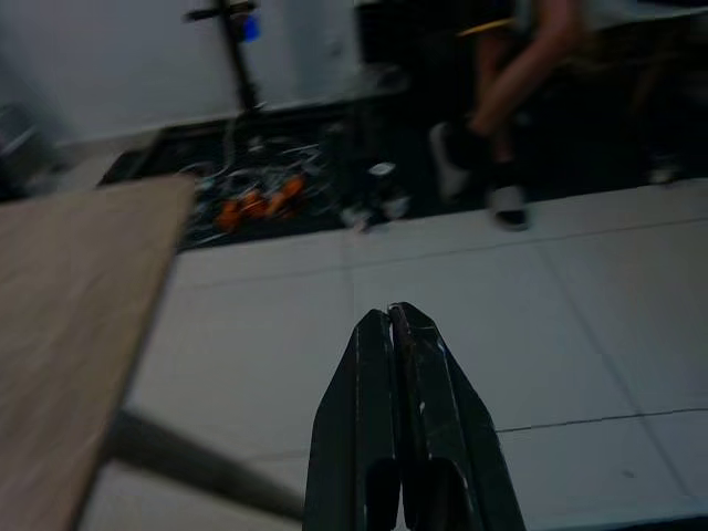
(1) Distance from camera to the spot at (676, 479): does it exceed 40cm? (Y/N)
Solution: Y
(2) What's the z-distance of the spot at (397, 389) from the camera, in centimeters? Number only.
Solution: 7.9
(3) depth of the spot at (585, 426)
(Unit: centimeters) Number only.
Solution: 87.7
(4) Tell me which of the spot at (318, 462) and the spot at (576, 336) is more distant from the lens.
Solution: spot at (576, 336)
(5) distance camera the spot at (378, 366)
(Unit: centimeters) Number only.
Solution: 8.1
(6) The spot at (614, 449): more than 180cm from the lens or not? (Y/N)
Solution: N
